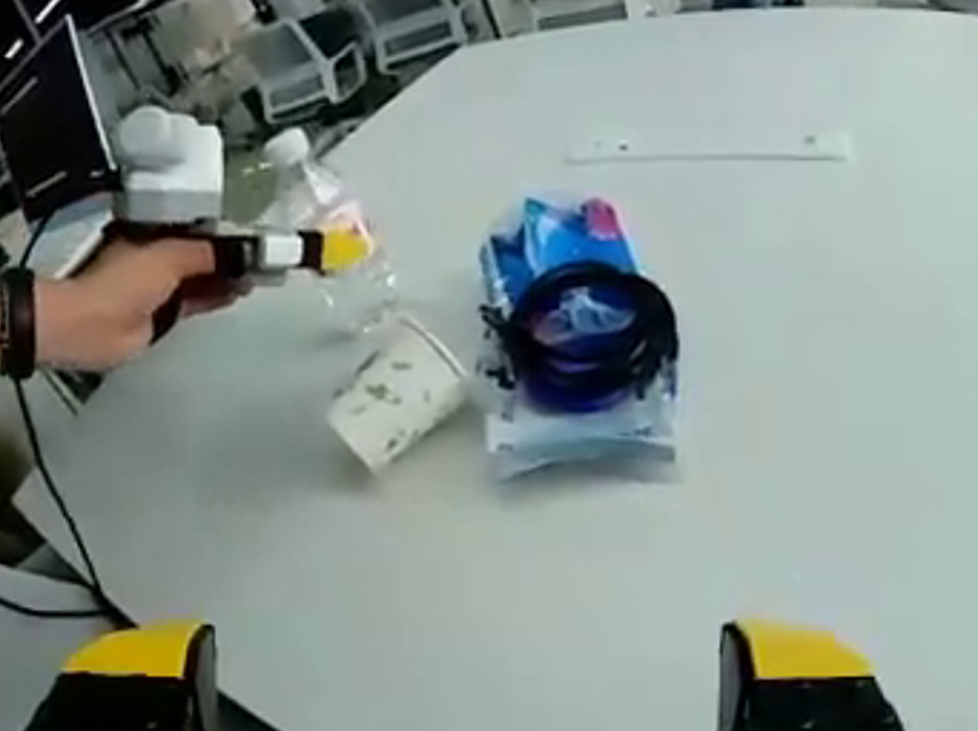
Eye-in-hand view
Q: Turning the picture a quarter turn counterclockwise, is the bottle at <311, 193> then above or below the blue soft packet at <532, 434>?
A: below
Q: Scanning the image left to right, which of the bottle at <311, 193> or the blue soft packet at <532, 434> would the arm reach last?
A: the blue soft packet
